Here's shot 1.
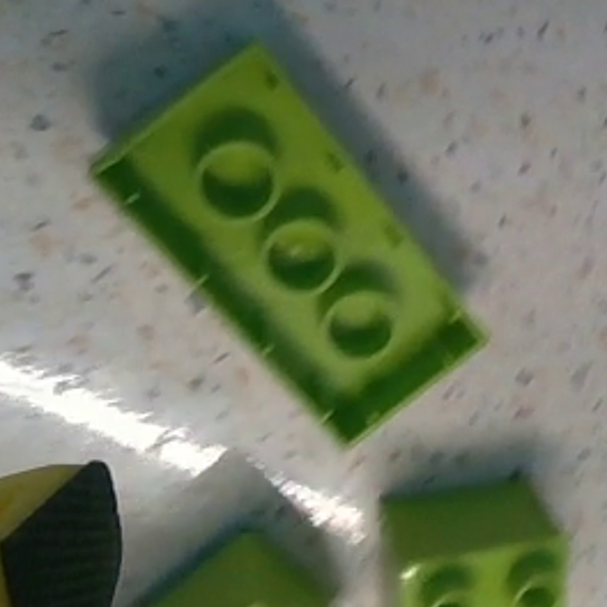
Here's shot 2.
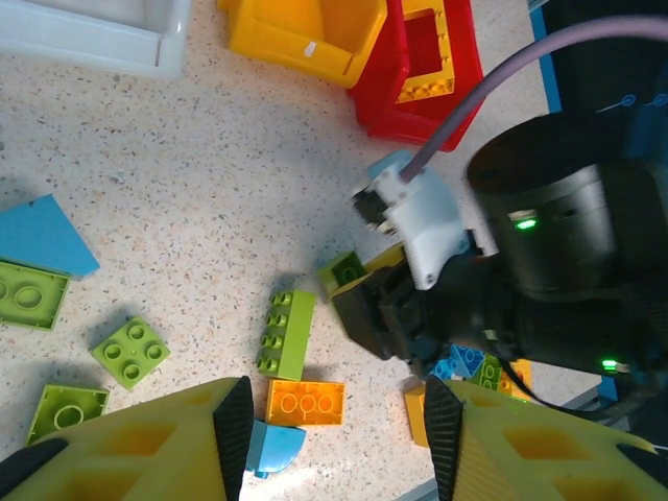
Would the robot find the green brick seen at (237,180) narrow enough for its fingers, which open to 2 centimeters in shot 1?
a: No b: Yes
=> a
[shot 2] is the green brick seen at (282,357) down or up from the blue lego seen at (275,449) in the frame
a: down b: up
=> b
